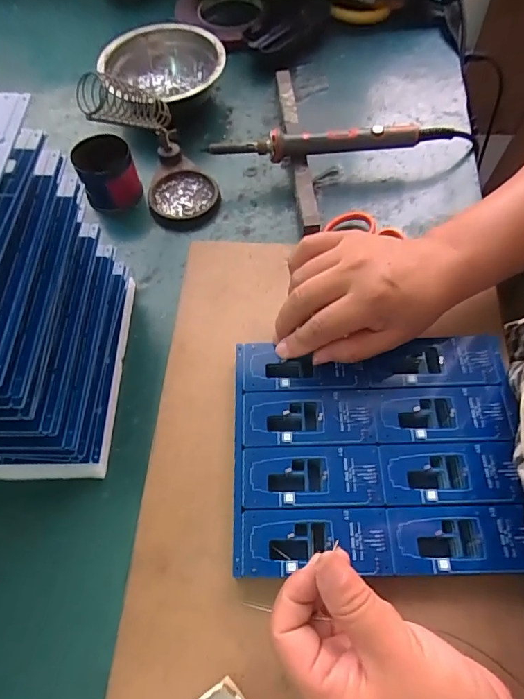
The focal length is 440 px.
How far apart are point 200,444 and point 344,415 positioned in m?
0.104

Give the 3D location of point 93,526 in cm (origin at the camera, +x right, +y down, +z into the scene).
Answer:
(-11.6, 12.3, 29.6)

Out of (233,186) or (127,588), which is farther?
(233,186)

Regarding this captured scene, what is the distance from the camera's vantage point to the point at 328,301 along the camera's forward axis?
0.292m

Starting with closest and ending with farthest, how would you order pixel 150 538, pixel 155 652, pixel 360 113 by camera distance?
pixel 155 652 < pixel 150 538 < pixel 360 113

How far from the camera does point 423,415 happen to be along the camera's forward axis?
0.303 m

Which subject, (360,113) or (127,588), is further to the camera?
(360,113)

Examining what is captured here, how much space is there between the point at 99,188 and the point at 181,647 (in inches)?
14.78

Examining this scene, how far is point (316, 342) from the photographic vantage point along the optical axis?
29.3 cm

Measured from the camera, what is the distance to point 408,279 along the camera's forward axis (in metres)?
0.286

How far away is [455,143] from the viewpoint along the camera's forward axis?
446 mm

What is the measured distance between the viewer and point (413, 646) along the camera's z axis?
18.1 cm

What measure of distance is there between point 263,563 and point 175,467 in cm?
8.9

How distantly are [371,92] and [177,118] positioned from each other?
0.206m

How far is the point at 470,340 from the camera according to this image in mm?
327

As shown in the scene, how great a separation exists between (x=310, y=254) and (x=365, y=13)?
0.371 meters

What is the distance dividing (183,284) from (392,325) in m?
0.183

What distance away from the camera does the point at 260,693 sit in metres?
0.236

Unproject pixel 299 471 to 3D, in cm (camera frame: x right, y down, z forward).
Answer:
(2.5, 8.2, 28.7)

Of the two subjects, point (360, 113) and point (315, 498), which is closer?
point (315, 498)

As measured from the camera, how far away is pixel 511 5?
24.96 inches

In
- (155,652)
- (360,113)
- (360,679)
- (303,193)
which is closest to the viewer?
(360,679)

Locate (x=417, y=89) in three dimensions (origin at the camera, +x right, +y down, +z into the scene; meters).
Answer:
(0.164, -0.270, 0.495)
